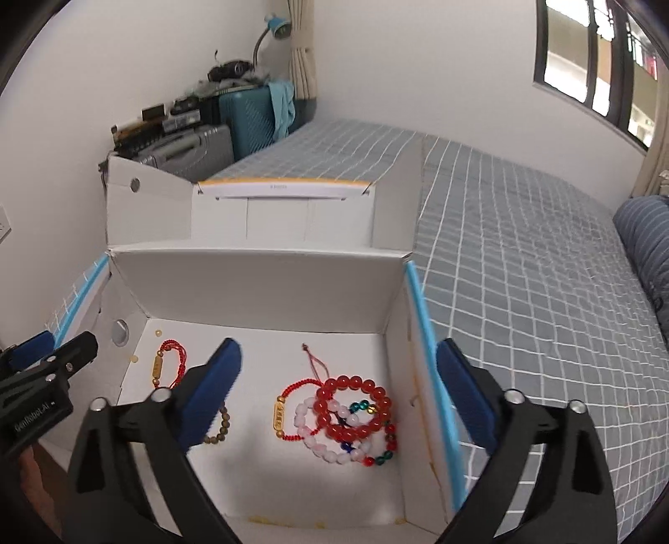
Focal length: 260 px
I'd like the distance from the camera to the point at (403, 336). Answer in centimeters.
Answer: 22.5
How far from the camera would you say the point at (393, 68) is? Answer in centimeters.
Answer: 83.6
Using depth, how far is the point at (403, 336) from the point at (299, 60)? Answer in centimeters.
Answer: 117.1
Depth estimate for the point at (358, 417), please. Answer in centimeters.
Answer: 22.6
